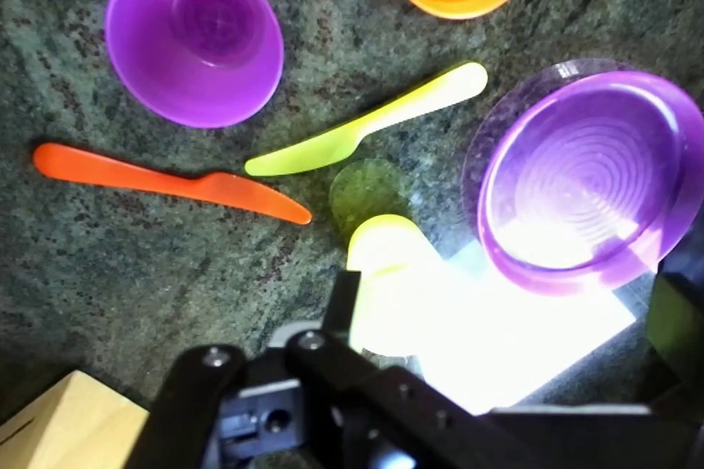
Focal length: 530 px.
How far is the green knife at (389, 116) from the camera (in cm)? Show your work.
Physical size ≈ 16.9 cm
Opposite edges: (260, 176), (487, 72)
Size in pixels = √((487 - 260)² + (176 - 72)²) = 250 px
Distance from the camera = focal length · physical size / size in pixels = 530 · 16.9 / 250 = 35.8 cm
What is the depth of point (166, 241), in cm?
37.8
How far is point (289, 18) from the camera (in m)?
0.323
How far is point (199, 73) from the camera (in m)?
0.311
